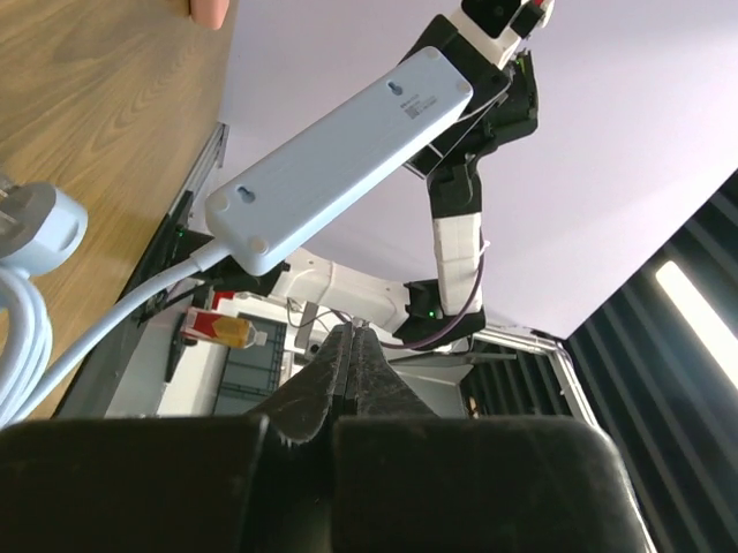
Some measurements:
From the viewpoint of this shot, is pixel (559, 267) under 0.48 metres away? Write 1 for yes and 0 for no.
0
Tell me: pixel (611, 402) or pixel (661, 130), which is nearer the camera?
pixel (661, 130)
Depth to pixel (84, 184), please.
0.275 metres
